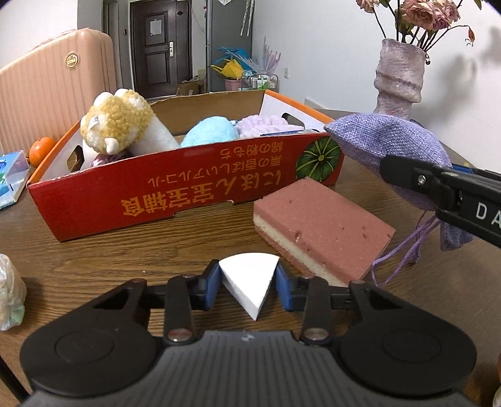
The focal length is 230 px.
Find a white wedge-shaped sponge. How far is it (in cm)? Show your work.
Pixel: (250, 280)
Edge pixels: (222, 273), (269, 289)
Span in the image = √((269 - 222)² + (289 - 273)²) = 50 px
Physical span ≈ 3.0 cm
Distance = focal length · physical span / span in the image = 230 · 3.0 / 50 = 13.8 cm
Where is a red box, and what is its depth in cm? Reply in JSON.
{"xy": [175, 191], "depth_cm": 19.6}
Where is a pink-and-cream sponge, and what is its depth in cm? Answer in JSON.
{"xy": [322, 232], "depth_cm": 16.1}
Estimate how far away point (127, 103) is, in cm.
19.3
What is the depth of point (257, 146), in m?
0.197
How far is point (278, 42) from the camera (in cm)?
164.1
